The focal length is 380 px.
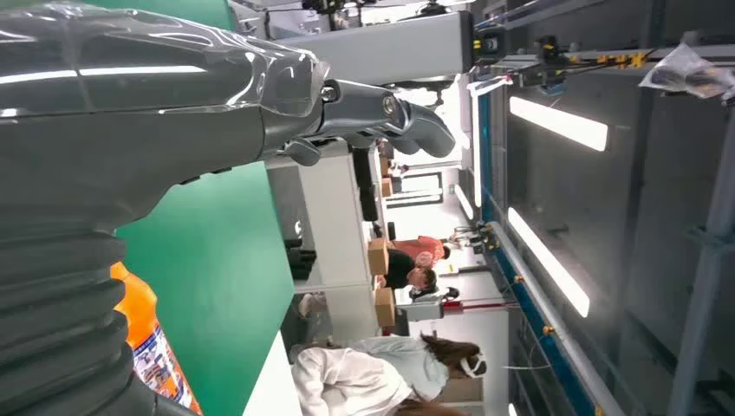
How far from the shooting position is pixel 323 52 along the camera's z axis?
132.1cm

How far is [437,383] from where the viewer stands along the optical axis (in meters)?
2.210

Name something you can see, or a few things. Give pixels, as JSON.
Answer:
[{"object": "bottle", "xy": [152, 342]}]

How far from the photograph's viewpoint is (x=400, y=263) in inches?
115.50
